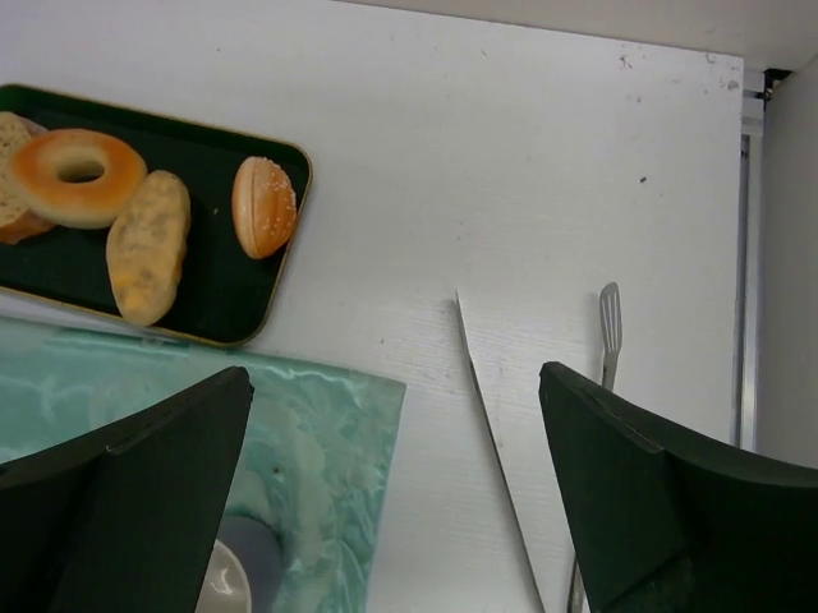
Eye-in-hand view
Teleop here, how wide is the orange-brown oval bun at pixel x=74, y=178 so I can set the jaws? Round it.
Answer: Close to 0.08 m.
